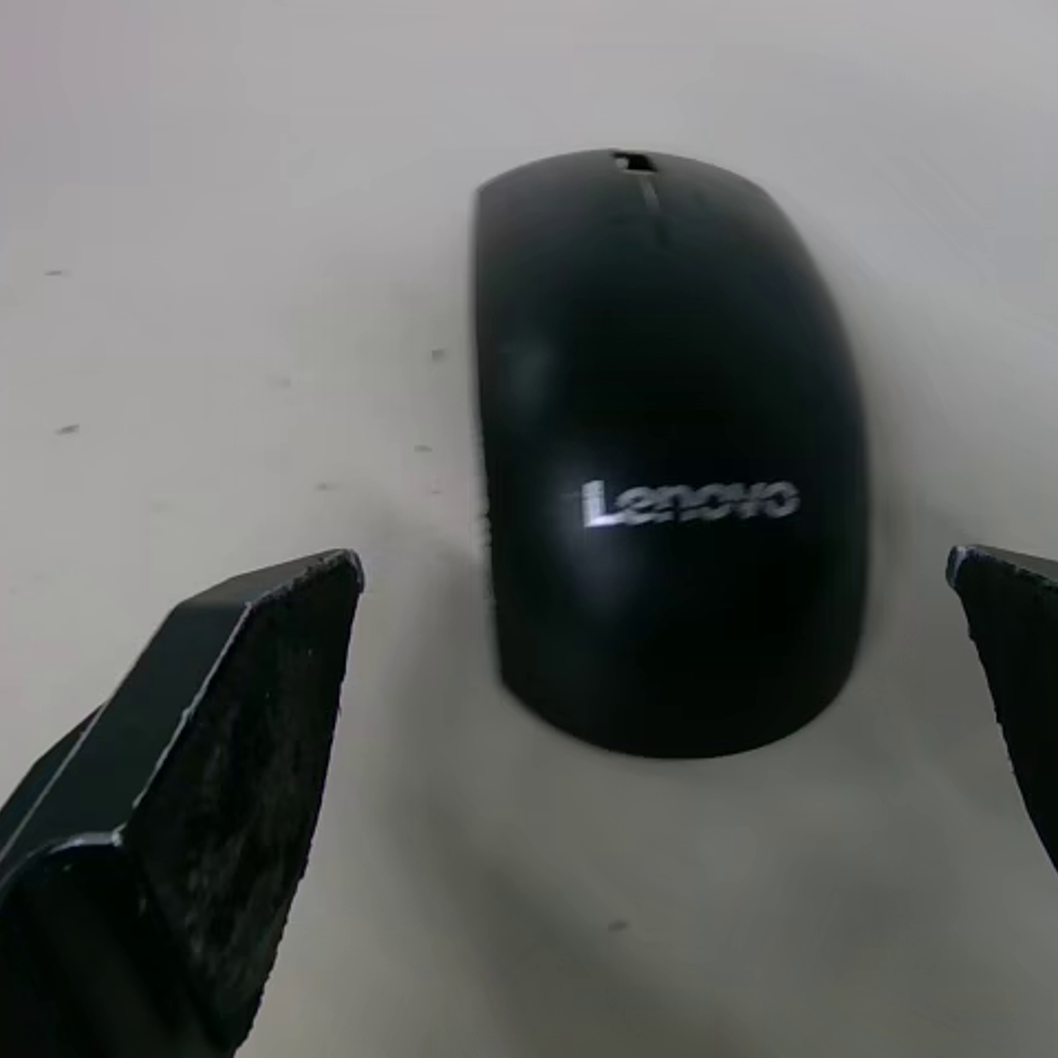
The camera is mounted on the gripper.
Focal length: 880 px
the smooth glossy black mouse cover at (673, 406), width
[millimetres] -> 53
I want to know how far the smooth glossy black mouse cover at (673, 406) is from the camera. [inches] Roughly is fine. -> 5
